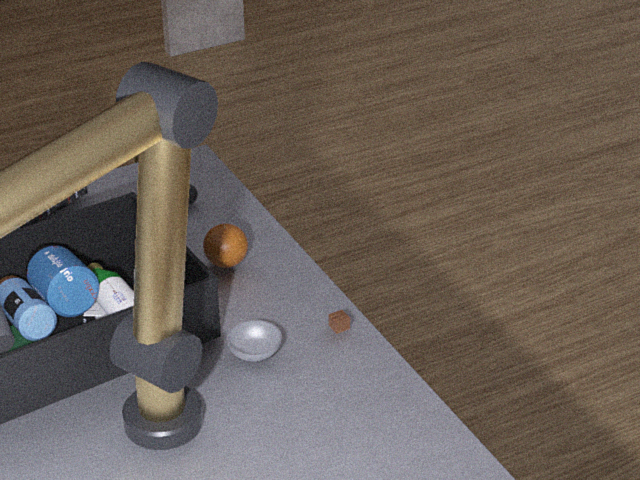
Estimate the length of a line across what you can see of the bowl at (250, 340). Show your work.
Real size ≈ 8.5 cm
Edge pixels: (227, 340), (280, 340)
Size in pixels = 280 - 227 = 53 px
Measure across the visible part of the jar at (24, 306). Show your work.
Real size ≈ 5.7 cm
Edge pixels: (10, 320), (37, 295)
Size in pixels = √((37 - 10)² + (320 - 295)²) = 37 px
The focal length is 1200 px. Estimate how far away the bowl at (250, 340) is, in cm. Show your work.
Distance from the camera = focal length · real size / size in pixels = 1200 · 8.5 / 53 = 192.5 cm
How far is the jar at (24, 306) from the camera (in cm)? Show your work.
Distance from the camera = focal length · real size / size in pixels = 1200 · 5.7 / 37 = 184.9 cm
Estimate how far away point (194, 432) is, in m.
1.77
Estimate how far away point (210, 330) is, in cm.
194.8
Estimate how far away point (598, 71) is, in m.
4.50
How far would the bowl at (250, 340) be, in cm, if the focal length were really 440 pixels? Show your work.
Distance from the camera = focal length · real size / size in pixels = 440 · 8.5 / 53 = 70.6 cm
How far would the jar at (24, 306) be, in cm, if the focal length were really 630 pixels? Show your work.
Distance from the camera = focal length · real size / size in pixels = 630 · 5.7 / 37 = 97.1 cm
